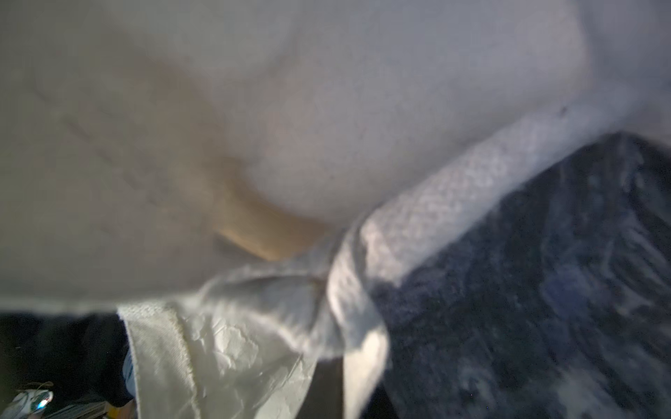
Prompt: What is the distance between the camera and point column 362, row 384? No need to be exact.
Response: approx. 7 centimeters

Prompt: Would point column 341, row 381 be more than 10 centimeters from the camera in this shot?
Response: no

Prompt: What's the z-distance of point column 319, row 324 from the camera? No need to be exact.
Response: approx. 8 centimeters

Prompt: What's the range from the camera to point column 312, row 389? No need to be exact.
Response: approx. 7 centimeters

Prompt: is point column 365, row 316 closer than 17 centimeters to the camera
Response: yes

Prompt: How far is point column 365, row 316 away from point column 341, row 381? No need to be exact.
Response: approx. 2 centimeters

